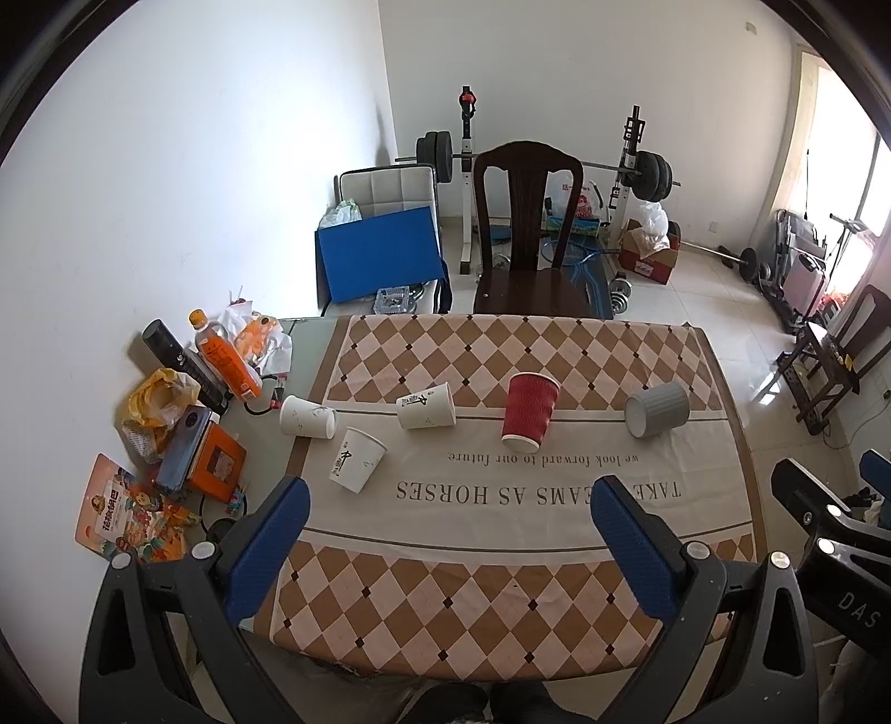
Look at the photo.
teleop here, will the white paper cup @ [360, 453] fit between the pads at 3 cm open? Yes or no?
no

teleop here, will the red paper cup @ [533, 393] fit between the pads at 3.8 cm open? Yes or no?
no

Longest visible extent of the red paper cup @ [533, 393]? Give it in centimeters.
12.7 cm

